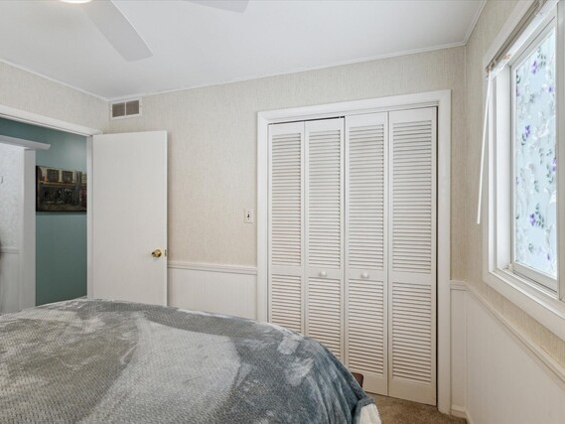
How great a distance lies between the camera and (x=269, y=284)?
2.72 metres

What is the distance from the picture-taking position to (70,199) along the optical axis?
14.1 ft

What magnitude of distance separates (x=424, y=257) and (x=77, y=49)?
273cm

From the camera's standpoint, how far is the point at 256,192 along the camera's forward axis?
2.71 meters

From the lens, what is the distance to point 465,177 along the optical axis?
7.22 feet

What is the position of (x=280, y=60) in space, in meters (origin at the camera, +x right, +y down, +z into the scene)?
(-0.02, -1.10, 2.45)

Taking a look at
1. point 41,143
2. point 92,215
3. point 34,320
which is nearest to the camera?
point 34,320

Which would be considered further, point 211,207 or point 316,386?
point 211,207

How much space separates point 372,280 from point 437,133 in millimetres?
1108

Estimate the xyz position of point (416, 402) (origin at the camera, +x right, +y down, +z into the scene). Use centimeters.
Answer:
(92, 132, 236)

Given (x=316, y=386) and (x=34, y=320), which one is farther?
(x=34, y=320)

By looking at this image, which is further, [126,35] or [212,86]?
[212,86]

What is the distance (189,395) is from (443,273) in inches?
73.7

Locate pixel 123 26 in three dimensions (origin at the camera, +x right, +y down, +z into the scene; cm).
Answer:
(-73, -85, 153)

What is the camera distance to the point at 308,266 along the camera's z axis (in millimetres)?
2625

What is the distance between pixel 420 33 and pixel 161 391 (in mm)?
2318

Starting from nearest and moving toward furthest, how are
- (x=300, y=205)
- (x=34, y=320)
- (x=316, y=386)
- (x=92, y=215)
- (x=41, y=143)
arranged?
(x=316, y=386), (x=34, y=320), (x=300, y=205), (x=92, y=215), (x=41, y=143)

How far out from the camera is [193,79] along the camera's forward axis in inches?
110

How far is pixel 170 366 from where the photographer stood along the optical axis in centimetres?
115

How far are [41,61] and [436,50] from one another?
9.06ft

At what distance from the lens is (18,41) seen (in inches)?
82.4

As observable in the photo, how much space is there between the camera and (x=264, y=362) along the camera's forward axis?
47.6 inches

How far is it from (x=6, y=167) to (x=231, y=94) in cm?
321
